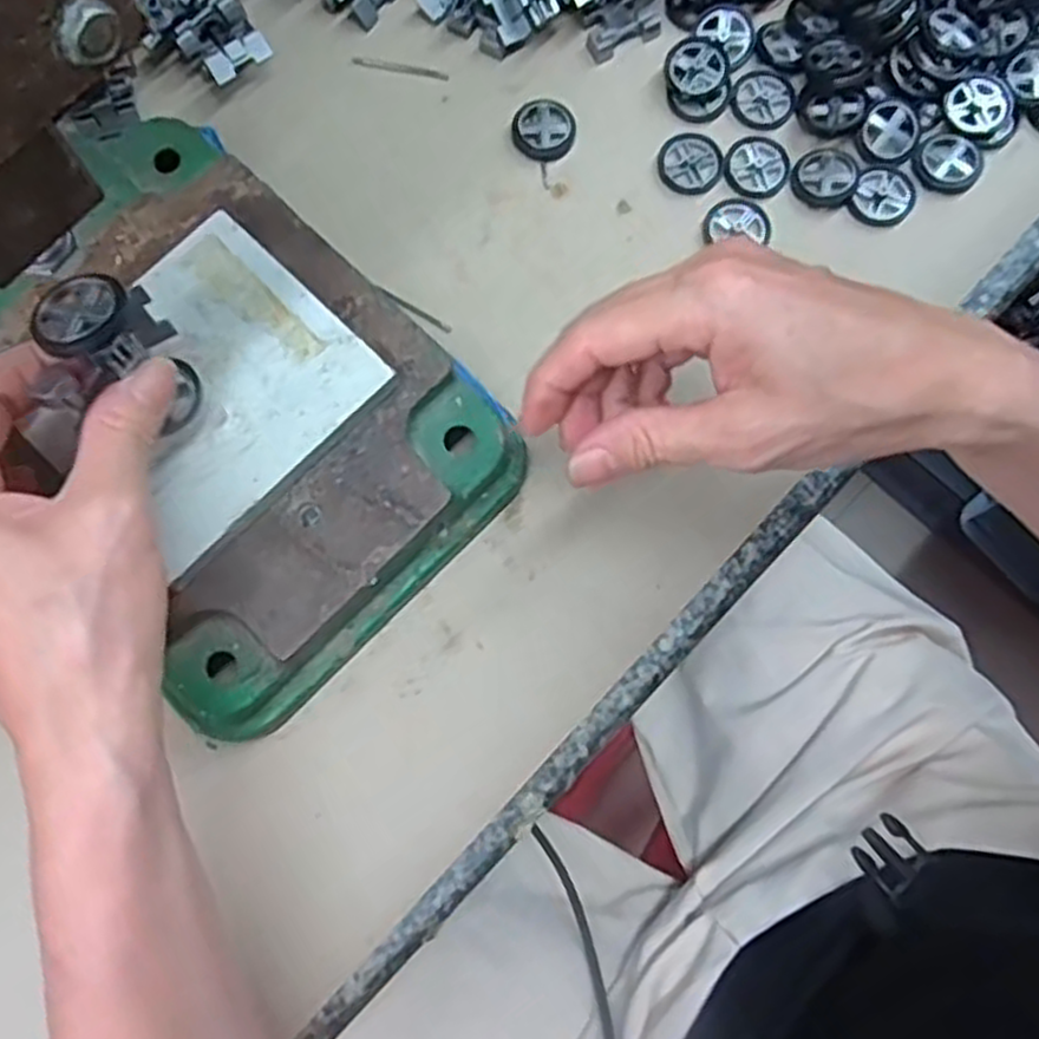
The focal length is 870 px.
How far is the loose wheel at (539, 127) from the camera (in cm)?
38.4
